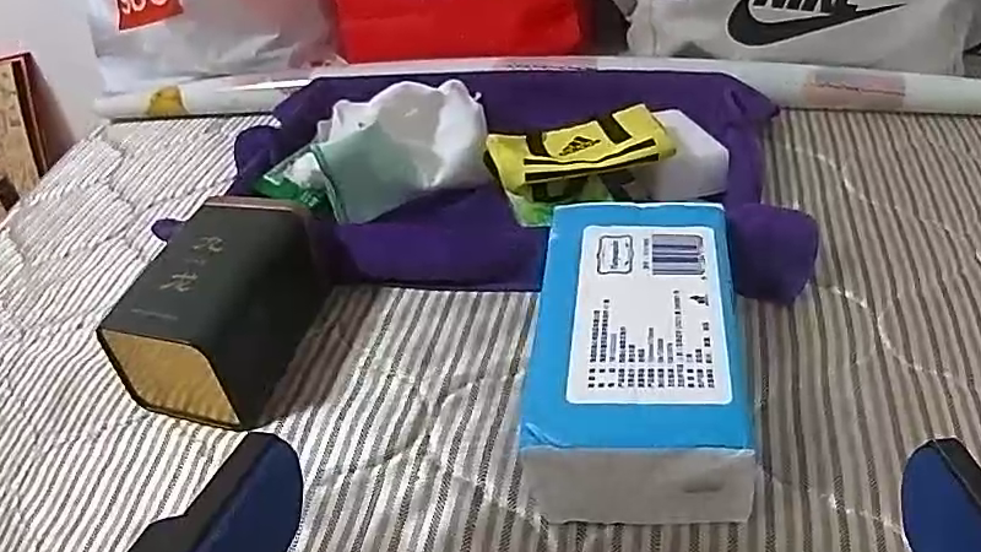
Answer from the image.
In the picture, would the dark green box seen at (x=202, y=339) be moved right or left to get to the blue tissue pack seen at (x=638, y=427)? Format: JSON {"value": "right"}
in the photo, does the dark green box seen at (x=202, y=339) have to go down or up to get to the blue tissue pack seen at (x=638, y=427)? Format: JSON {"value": "down"}
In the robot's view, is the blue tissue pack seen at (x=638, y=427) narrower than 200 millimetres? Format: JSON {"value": true}
